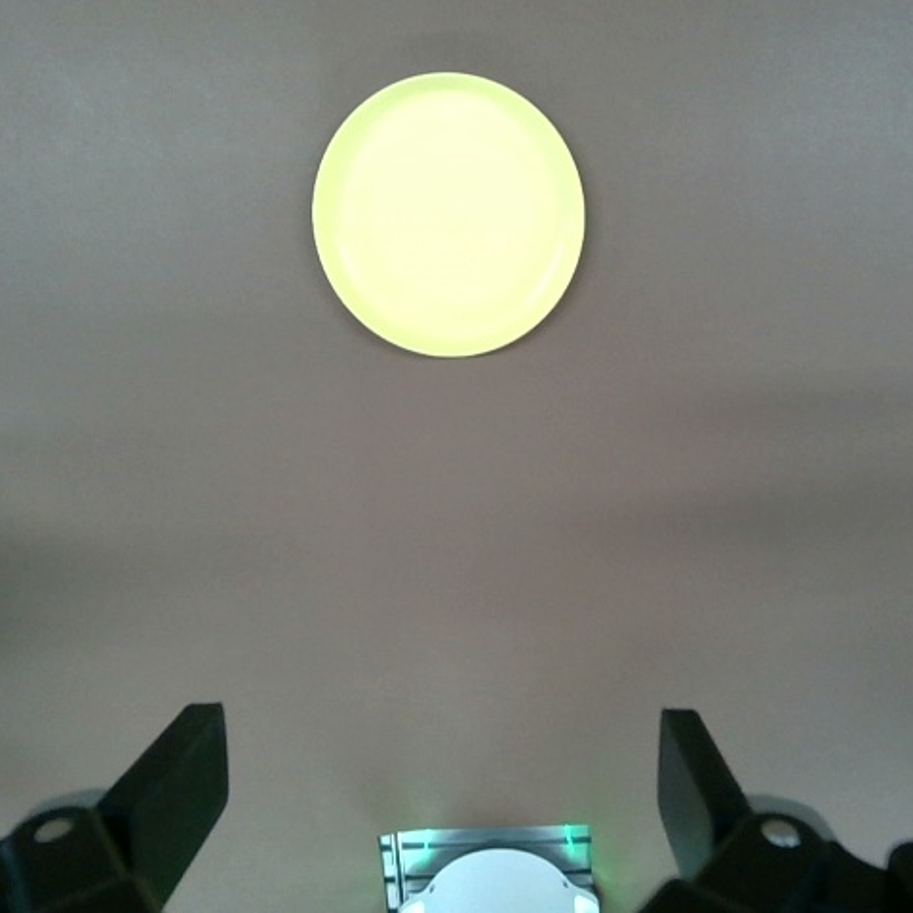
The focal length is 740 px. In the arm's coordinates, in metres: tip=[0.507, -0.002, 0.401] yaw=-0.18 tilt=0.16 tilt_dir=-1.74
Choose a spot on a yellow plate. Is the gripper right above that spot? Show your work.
Yellow plate: at (449, 215)
Going straight down, the gripper lands at: (478, 392)
Offset right in the image ≈ -0.018 m
Offset up in the image ≈ 0.127 m
Image right, in the arm's axes = (cos(yaw), sin(yaw)) = (cos(-0.18), sin(-0.18)) = (0.984, -0.179)
Image up, in the arm's axes = (-sin(yaw), cos(yaw)) = (0.179, 0.984)
Move = offset right × image right + offset up × image up = -0.018 × (0.984, -0.179) + 0.127 × (0.179, 0.984) = (0.005, 0.128) m
New position = tip + move = (0.507, -0.002) + (0.005, 0.128) = (0.512, 0.126) m
Length of the move = √(0.005² + 0.128²) = 0.128 m
Lined up (within 0.02 m)? 0.128 ≥ 0.02, so no
